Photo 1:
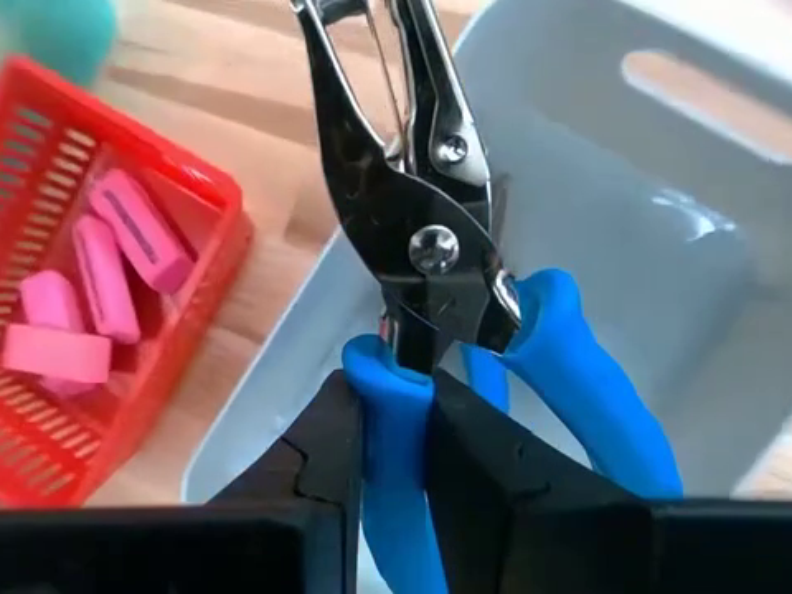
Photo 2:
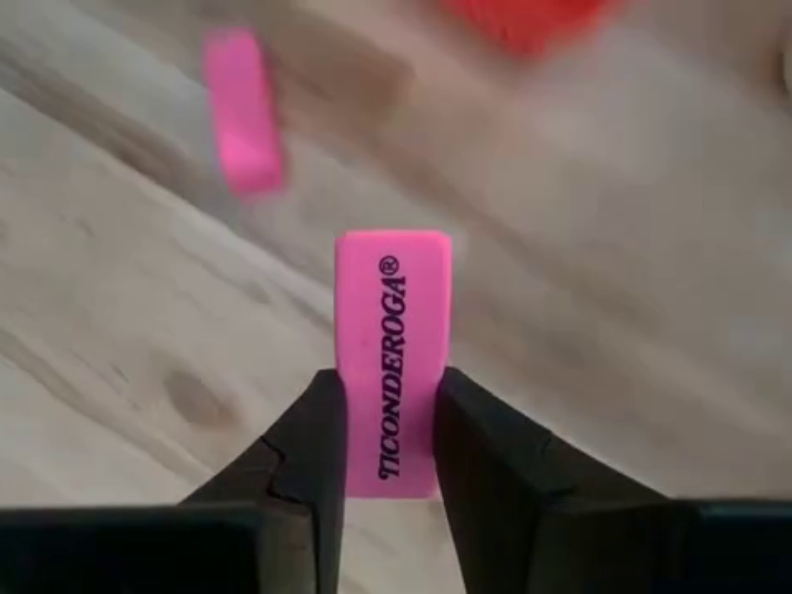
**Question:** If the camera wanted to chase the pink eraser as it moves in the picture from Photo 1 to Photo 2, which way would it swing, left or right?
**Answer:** Right

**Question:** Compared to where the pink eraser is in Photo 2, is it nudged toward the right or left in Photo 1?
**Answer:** Left

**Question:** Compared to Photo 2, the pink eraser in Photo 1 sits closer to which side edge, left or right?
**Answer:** Left

